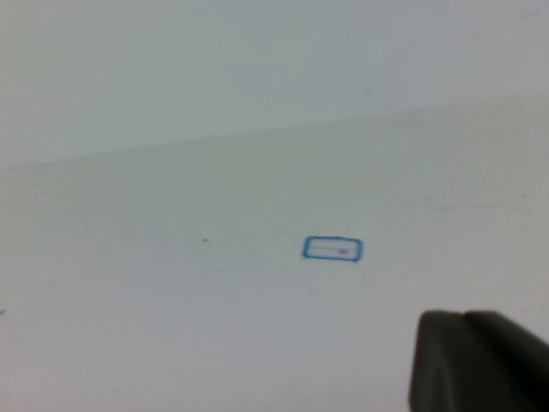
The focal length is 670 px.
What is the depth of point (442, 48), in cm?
53.5
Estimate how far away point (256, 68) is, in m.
0.540
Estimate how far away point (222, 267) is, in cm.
43.9
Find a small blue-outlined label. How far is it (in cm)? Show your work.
Pixel: (333, 248)
Opposite edges: (305, 246), (362, 250)
Size in the image = √((362 - 305)² + (250 - 246)²) = 57 px
True size ≈ 3.6 cm
Depth = focal length × true size / size in the image = 670 × 3.6 / 57 = 42.3 cm
